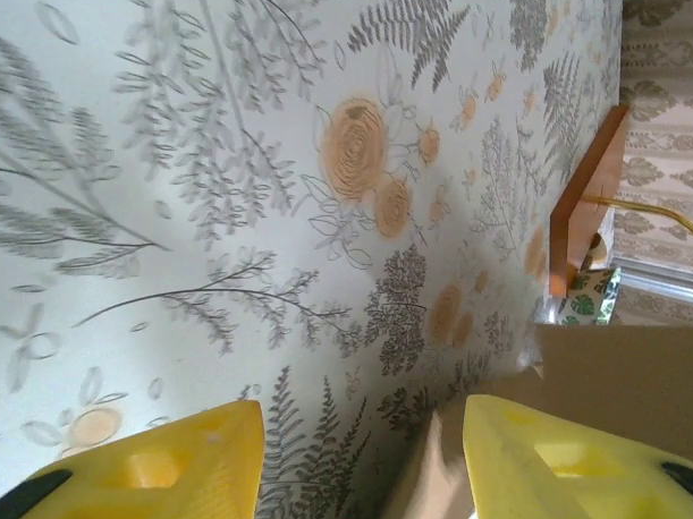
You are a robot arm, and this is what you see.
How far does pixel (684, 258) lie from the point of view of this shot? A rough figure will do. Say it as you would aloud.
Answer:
Seventy-six centimetres.
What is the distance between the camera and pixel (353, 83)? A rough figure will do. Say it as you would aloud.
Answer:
Seventeen centimetres.
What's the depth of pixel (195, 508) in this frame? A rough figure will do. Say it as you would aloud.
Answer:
Six centimetres.
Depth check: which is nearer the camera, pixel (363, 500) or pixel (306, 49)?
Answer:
Pixel (306, 49).
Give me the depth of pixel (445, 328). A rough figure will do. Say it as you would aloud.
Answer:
Twenty-nine centimetres.
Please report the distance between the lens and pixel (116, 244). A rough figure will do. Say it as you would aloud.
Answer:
Eleven centimetres.
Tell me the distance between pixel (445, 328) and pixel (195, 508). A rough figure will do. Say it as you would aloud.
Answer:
Twenty-five centimetres.
